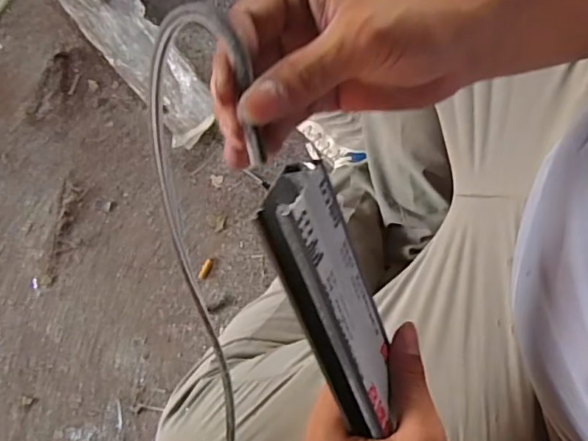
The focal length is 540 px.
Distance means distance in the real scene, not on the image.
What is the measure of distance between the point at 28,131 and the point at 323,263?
0.736 m

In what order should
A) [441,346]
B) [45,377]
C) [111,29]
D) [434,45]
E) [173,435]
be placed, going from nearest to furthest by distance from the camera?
[434,45], [441,346], [173,435], [45,377], [111,29]

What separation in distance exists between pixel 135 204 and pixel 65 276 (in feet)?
0.465

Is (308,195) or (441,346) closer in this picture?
(308,195)

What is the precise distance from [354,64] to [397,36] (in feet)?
0.076

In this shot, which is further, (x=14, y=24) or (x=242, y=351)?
(x=14, y=24)

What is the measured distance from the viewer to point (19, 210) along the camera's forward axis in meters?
0.831

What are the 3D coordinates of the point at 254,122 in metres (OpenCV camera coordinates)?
(-0.018, -0.044, 0.247)

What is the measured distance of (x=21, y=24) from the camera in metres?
0.889

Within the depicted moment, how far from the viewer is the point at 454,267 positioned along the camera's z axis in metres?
0.460

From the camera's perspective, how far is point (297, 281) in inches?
10.29

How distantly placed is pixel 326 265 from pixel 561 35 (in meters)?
0.188

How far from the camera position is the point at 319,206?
0.270 meters

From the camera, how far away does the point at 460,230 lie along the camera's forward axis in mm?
468

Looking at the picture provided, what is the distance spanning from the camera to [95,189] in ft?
2.720

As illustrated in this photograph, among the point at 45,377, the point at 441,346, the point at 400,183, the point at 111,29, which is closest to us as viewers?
the point at 441,346

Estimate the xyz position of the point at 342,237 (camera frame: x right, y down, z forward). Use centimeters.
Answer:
(2.6, 0.9, 28.9)

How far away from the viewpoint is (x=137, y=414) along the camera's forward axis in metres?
0.762

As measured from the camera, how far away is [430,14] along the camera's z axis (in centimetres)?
24.8

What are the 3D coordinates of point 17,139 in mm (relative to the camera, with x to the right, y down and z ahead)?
(-418, -123, 854)

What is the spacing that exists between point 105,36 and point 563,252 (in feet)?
2.599

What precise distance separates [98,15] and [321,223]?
76.7 centimetres

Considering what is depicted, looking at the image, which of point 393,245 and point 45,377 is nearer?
point 393,245
